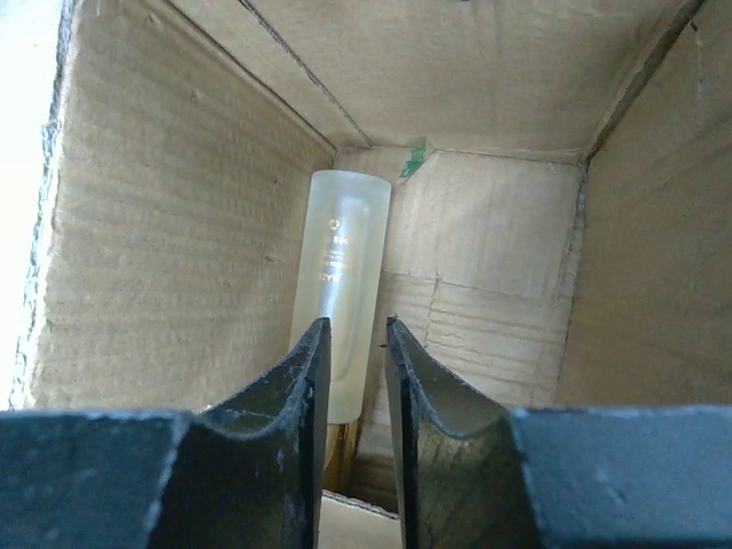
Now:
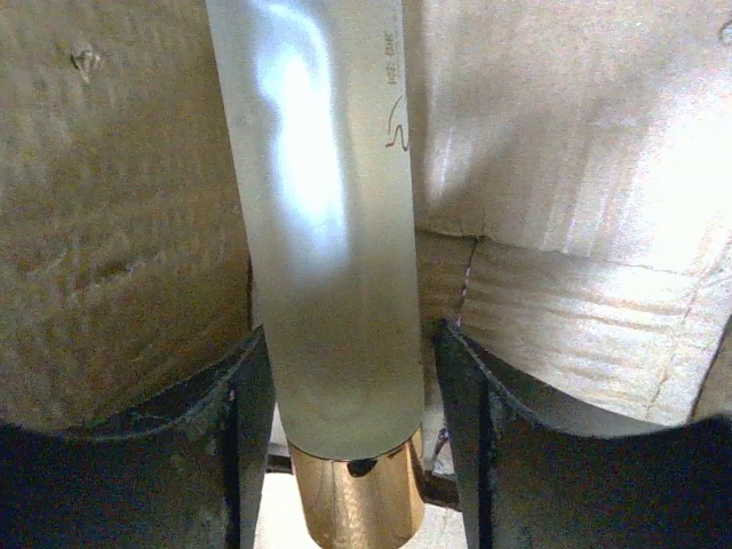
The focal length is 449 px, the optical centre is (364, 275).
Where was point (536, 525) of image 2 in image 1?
on the gripper
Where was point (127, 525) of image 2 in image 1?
on the gripper
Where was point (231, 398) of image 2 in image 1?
on the gripper
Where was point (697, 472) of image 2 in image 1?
on the gripper
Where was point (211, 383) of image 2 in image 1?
on the gripper
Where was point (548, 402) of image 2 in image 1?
on the gripper
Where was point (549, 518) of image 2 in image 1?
on the gripper
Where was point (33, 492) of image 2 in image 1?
on the gripper
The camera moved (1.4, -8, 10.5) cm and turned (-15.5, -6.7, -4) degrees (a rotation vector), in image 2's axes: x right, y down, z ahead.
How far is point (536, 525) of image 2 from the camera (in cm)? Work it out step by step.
In image 1: it moves with the camera, so can't triangulate
Depth by eye: about 6.8 cm
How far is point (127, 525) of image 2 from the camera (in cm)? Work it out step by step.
In image 1: it moves with the camera, so can't triangulate
Depth by eye: about 5.5 cm
